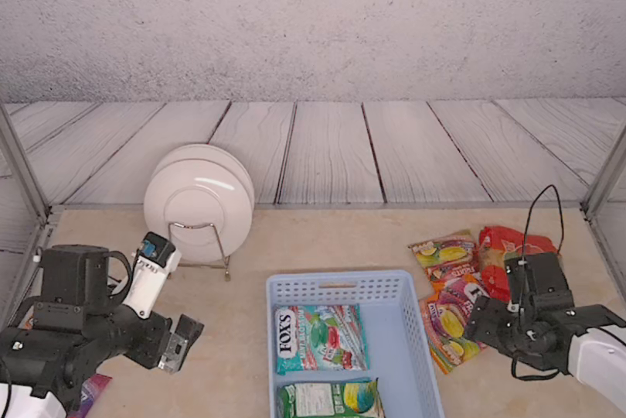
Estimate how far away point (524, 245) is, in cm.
108.4
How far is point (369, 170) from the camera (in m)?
1.200
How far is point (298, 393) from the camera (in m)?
0.909
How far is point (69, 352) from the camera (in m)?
0.517
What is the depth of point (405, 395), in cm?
94.7
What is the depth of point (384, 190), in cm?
124.3
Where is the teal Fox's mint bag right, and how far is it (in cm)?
(321, 336), 100.3 cm
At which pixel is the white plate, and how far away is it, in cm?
(200, 197), 102.9 cm
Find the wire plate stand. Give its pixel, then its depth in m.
(226, 264), 1.106 m
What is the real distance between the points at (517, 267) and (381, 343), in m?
0.343
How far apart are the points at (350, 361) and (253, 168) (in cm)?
45.0
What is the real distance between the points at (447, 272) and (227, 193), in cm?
43.9
